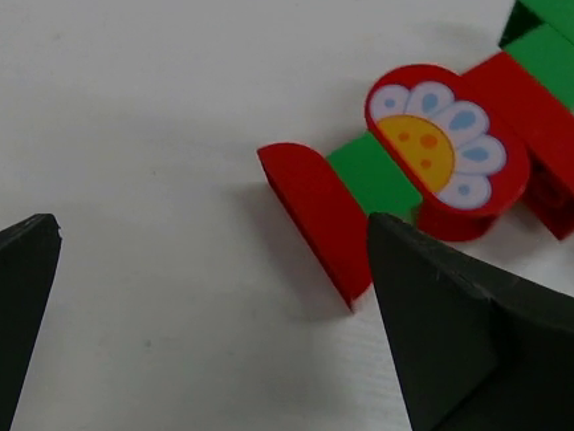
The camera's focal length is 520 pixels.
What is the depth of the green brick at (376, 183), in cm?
18.3
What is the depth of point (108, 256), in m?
0.208
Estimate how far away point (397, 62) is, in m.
0.243
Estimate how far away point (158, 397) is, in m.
0.181
